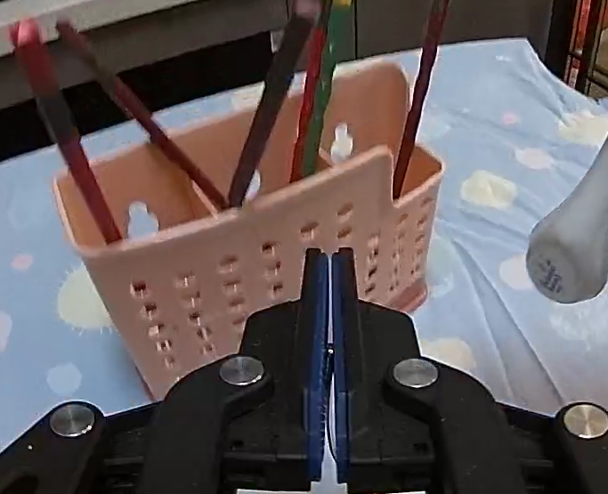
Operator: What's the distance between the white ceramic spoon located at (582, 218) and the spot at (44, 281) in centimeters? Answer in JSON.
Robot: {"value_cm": 34.3}
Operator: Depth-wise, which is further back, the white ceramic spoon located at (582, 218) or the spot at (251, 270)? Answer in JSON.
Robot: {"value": "spot at (251, 270)"}
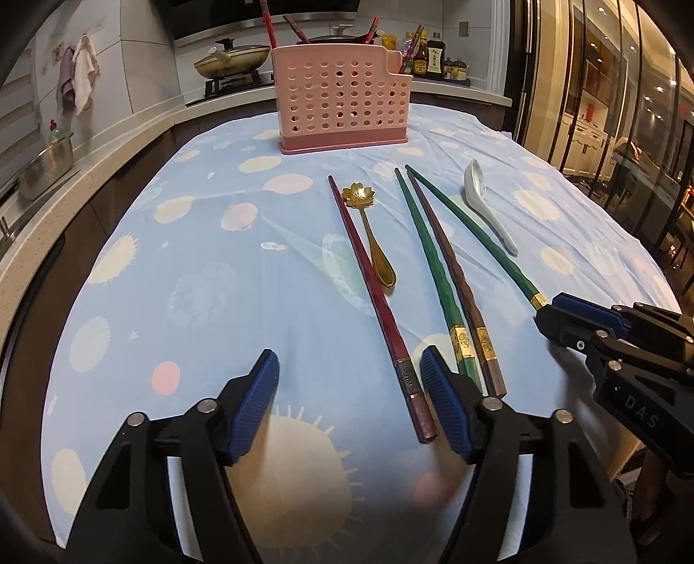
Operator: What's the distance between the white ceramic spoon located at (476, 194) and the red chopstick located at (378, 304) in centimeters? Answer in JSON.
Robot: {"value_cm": 15.4}
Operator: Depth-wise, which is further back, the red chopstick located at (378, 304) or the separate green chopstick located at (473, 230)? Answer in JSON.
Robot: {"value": "separate green chopstick"}
